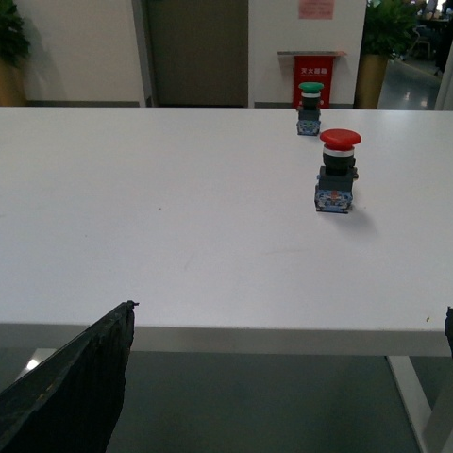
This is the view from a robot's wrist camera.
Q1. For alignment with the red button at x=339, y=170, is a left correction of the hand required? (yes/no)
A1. No

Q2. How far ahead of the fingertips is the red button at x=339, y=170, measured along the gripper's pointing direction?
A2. 9.9in

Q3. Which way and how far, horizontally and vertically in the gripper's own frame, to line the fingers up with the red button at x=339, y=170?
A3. 2.7in right, then 2.2in down

